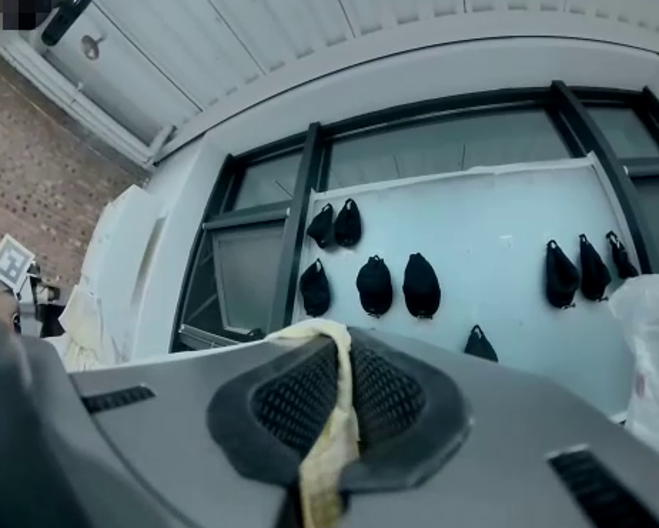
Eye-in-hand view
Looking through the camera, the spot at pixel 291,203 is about 1185 mm away.
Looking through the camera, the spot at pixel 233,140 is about 1586 mm away.
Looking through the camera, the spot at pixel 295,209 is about 1159 mm away.
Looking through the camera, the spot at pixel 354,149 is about 1367 mm away.
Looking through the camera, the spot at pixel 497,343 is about 696 mm away.
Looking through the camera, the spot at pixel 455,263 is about 838 mm away.
